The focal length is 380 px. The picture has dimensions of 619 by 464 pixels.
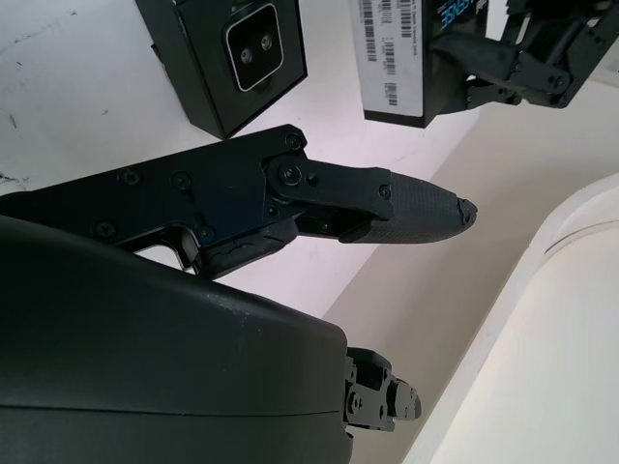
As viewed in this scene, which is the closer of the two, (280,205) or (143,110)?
(280,205)

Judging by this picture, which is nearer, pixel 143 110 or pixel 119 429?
pixel 119 429

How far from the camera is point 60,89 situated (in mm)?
195

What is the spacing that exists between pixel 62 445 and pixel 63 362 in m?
0.01

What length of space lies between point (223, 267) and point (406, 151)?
57.3 cm

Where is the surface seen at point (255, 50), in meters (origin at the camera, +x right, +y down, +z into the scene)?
(-0.037, -0.109, 0.226)

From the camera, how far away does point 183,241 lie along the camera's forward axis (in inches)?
3.23

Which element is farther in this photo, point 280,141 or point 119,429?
point 280,141

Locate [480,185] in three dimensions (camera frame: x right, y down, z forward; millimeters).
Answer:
(335, -99, 782)

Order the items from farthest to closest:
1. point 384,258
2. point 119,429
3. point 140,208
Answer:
point 384,258
point 140,208
point 119,429

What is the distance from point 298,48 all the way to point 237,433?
0.809ft

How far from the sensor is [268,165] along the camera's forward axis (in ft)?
0.28

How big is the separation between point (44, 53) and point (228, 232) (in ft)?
0.58

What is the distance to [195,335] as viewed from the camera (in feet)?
0.21

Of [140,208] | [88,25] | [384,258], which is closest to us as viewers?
[140,208]

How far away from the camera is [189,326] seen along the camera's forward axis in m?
0.06

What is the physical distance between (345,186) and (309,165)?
1.0 centimetres

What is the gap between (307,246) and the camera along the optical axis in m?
0.50

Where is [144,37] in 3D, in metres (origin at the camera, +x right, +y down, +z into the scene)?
(-0.098, -0.111, 0.214)

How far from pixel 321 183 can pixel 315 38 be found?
0.910ft

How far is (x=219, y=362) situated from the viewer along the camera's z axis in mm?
66

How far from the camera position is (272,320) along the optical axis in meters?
0.08

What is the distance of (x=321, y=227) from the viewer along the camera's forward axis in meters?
0.10
